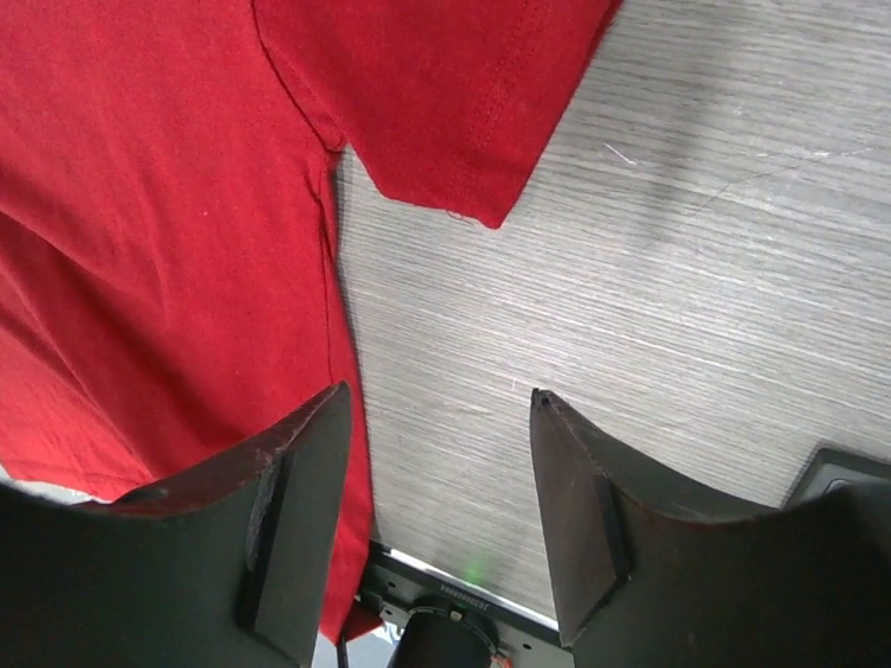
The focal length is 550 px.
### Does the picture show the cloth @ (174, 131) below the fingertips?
no

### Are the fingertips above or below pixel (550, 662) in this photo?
above

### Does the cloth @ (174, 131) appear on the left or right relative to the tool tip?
left

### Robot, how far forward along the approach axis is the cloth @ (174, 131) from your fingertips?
149mm

